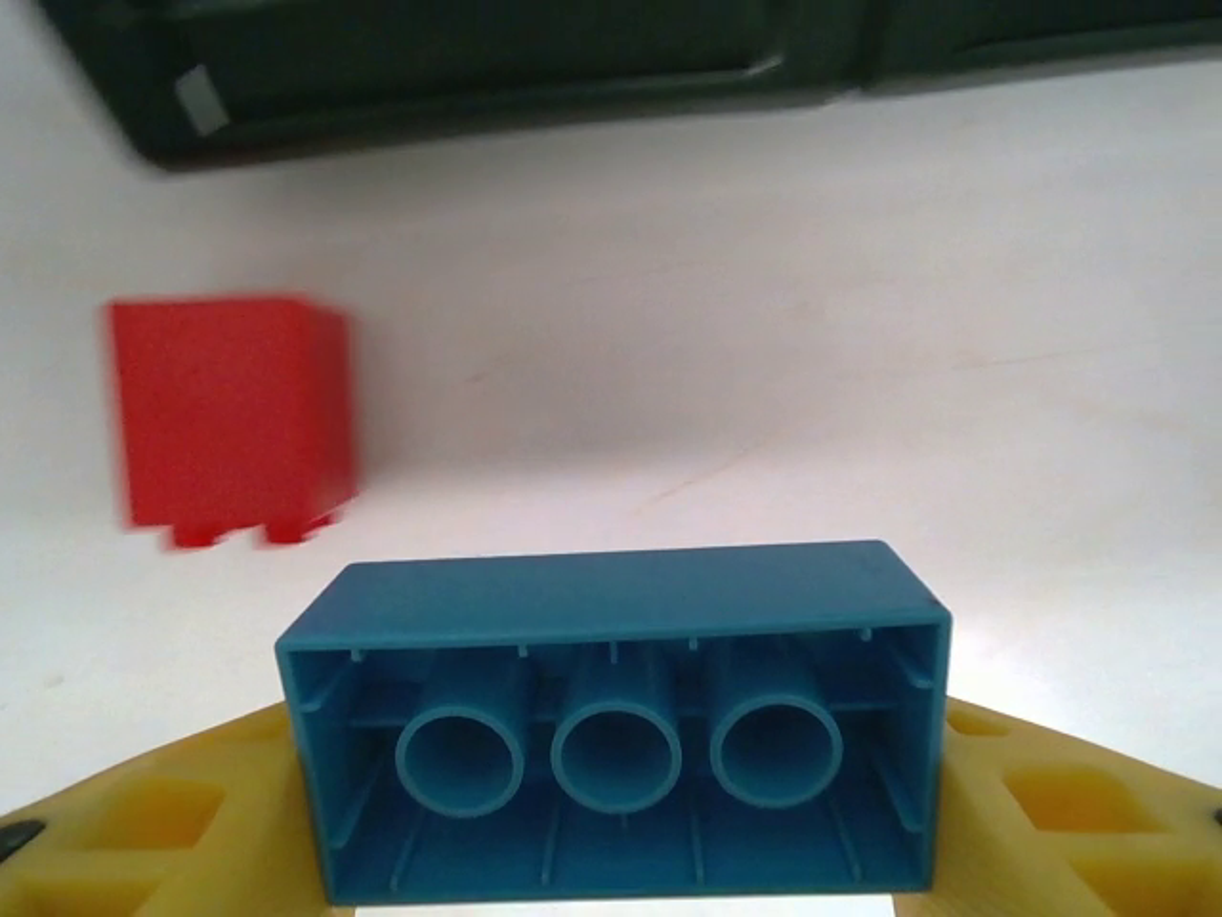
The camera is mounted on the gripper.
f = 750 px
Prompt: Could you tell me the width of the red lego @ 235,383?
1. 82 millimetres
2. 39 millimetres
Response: 2

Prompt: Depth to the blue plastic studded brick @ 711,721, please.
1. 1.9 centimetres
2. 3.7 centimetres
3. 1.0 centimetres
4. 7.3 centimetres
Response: 4

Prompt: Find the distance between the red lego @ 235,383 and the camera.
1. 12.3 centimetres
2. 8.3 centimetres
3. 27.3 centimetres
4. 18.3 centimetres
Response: 1

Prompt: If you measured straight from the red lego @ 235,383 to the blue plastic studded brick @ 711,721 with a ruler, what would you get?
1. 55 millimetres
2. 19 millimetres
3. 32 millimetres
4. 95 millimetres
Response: 4

